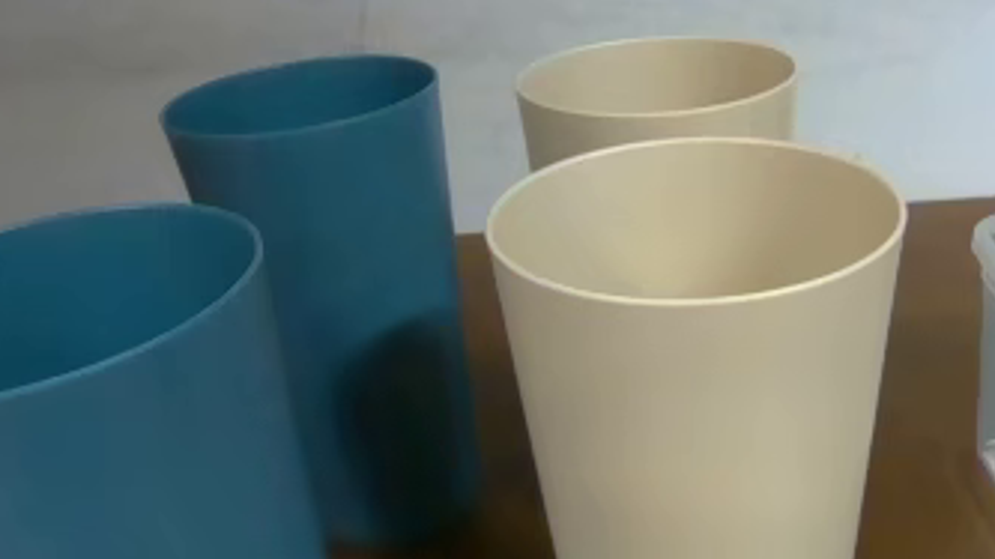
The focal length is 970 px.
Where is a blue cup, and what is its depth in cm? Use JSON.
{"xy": [309, 139], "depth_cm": 28.2}
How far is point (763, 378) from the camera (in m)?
0.18
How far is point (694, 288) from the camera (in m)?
0.26
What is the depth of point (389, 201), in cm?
30.5
